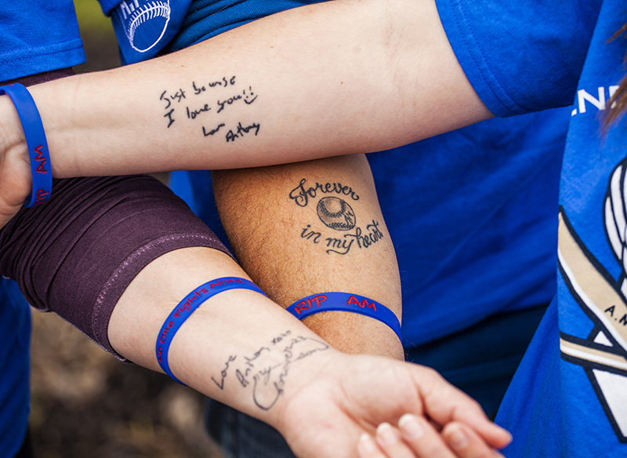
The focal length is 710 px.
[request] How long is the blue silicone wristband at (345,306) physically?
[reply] approx. 6.3 cm
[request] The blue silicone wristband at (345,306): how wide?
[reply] approx. 1.1 cm
